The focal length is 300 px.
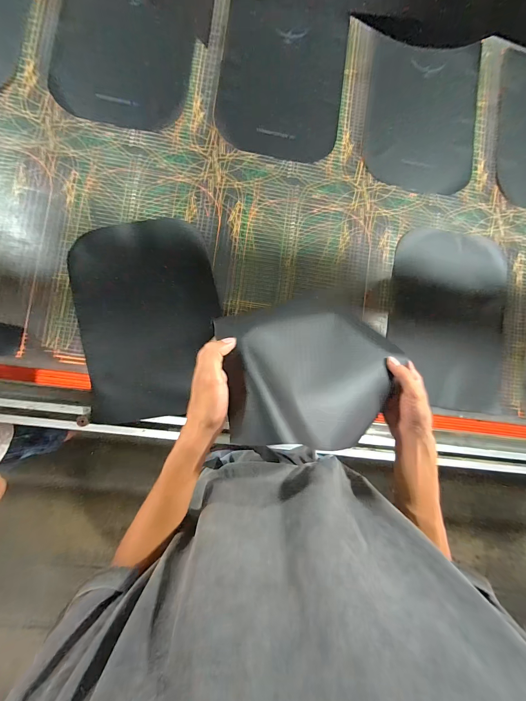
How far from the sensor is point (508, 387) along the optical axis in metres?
0.81

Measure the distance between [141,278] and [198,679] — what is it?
2.175ft

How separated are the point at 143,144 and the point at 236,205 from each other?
27.0cm

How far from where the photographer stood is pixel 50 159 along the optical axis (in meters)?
0.70

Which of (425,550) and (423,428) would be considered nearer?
(425,550)

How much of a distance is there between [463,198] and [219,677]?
3.445 feet

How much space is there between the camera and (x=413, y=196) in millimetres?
796

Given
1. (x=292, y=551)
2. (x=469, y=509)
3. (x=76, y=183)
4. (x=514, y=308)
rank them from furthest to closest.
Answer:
(x=469, y=509), (x=514, y=308), (x=76, y=183), (x=292, y=551)

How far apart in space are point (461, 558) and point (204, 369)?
7.978 ft

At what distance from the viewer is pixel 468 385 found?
818 mm

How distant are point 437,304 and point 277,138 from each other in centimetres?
61.2

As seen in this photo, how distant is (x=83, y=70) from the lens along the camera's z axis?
711 mm

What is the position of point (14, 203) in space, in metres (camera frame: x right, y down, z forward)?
(-0.580, -0.343, 0.690)

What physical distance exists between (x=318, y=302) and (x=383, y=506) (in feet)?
1.58

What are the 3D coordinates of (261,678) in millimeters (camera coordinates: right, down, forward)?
(-1, 218, 197)

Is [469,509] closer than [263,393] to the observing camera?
No

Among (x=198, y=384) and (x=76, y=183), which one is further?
(x=76, y=183)

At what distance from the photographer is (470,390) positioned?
816 millimetres

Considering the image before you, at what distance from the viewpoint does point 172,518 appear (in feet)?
1.14

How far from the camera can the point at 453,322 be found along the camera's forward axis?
2.685ft

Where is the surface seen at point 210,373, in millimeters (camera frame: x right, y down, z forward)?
(-55, 25, 310)

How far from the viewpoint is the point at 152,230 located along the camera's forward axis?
2.310 ft

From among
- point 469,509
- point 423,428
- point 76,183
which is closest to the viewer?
point 423,428
